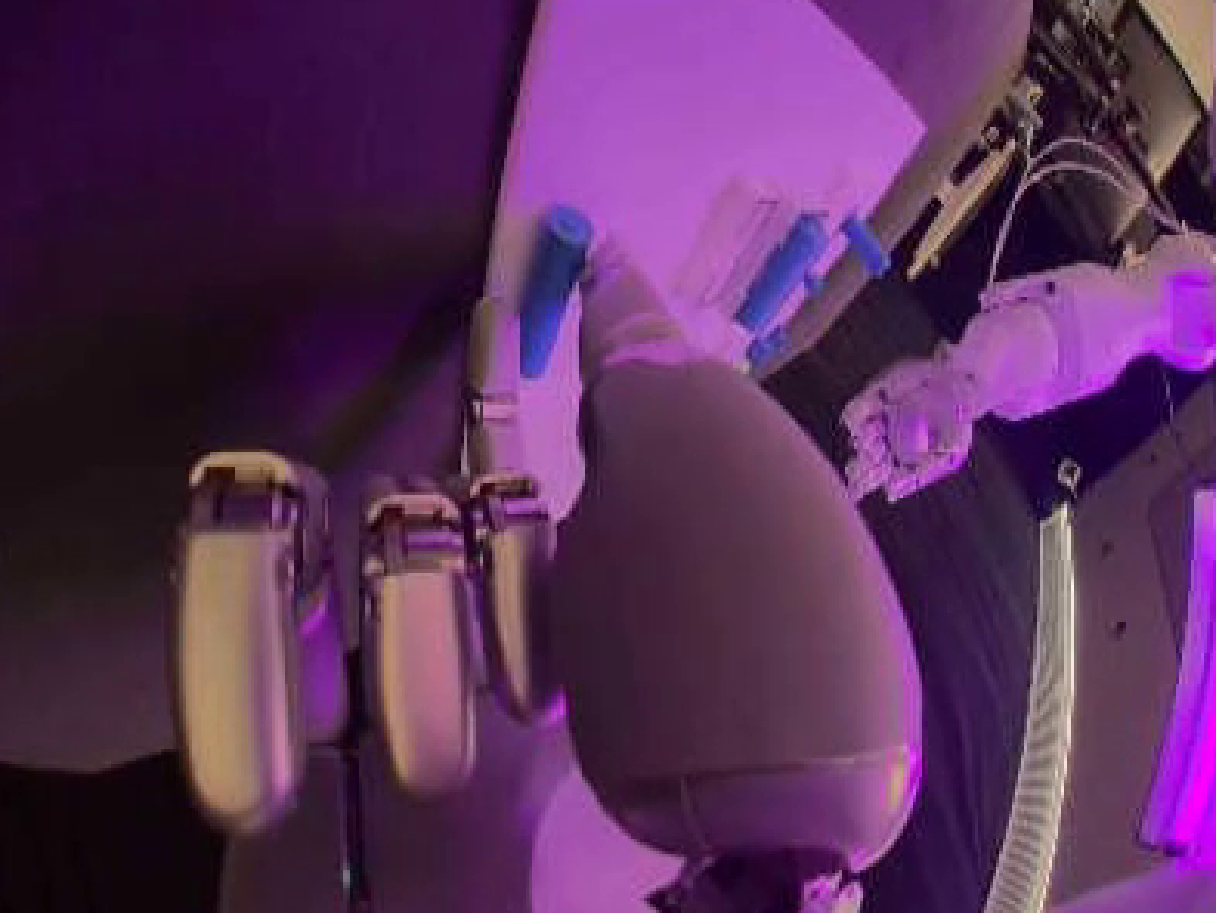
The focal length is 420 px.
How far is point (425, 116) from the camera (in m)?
0.08
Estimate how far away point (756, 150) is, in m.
0.15
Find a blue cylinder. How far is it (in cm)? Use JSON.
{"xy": [564, 236], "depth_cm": 11.2}
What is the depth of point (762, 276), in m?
0.20
